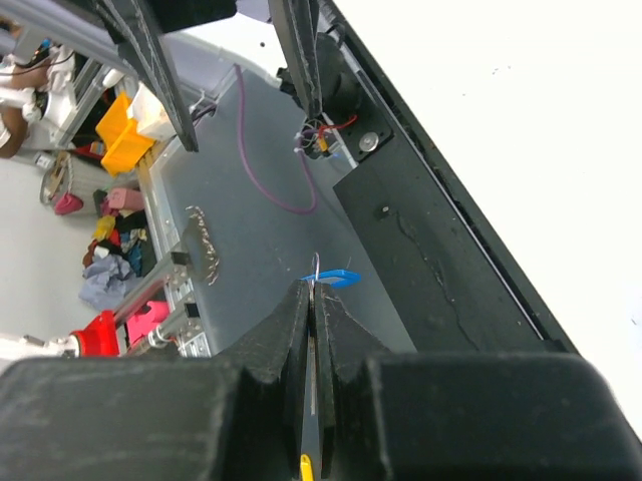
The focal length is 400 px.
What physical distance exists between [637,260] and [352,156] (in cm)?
36.8

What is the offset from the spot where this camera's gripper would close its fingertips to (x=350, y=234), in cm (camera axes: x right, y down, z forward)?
(5.0, -2.5, 43.4)

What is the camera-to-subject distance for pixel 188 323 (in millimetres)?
758

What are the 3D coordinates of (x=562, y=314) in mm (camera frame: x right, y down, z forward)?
(254, 78, 407)

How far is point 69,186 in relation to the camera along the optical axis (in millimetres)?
2514

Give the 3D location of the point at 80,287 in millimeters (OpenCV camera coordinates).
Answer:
(-1485, 299, 2441)

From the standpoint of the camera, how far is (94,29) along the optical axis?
0.630 meters

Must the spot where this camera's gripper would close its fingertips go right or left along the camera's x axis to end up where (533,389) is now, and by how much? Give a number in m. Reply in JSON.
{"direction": "right", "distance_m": 0.021}

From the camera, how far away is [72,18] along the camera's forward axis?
0.600m

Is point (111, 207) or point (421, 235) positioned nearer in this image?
point (421, 235)

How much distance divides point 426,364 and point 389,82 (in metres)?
0.608

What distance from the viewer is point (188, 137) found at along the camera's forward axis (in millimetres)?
150

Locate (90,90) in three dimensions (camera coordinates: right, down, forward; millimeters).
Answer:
(-707, -461, 1211)

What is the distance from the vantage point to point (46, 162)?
8.758 feet

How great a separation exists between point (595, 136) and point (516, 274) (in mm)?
167

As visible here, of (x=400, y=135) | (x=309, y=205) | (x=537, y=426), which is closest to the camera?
(x=537, y=426)

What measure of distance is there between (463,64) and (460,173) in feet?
0.490

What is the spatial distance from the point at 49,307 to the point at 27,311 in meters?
0.111

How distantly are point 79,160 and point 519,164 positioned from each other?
2.845 m

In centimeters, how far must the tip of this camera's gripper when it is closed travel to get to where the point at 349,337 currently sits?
6.0

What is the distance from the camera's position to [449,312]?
1.567ft

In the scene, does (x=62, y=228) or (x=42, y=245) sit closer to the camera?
(x=42, y=245)

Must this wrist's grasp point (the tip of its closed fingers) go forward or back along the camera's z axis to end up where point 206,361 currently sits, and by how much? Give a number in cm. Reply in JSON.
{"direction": "back", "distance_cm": 11.6}

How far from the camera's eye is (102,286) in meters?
2.350

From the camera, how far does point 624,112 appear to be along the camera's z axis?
1.316 ft

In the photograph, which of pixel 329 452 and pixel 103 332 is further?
pixel 103 332

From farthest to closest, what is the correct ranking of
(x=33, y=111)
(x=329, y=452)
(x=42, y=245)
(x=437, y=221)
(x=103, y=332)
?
(x=42, y=245) → (x=33, y=111) → (x=103, y=332) → (x=437, y=221) → (x=329, y=452)
